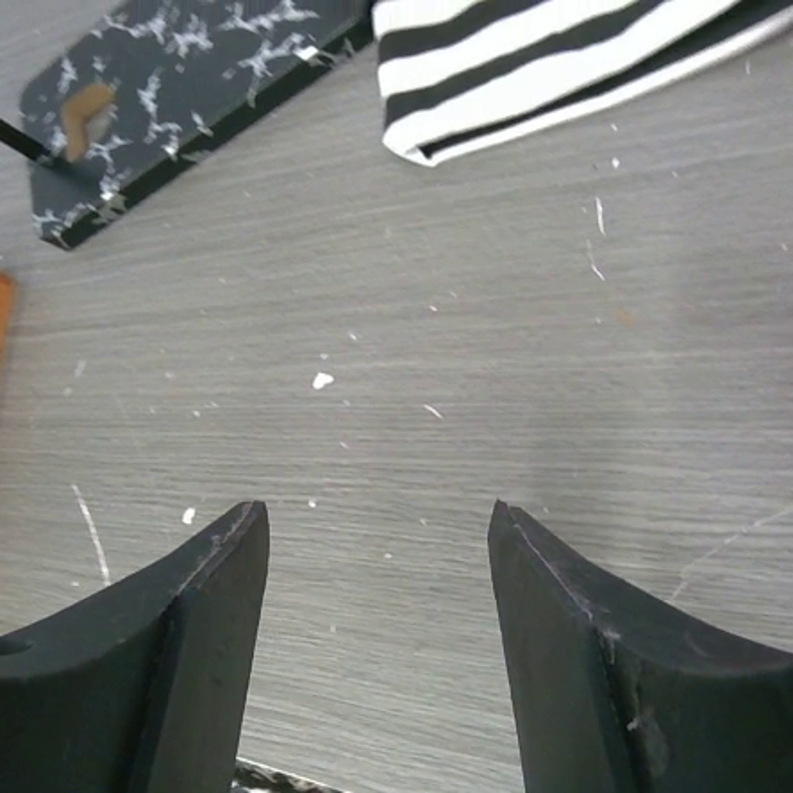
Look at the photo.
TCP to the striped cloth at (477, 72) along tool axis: 270 millimeters
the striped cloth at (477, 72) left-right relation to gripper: Right
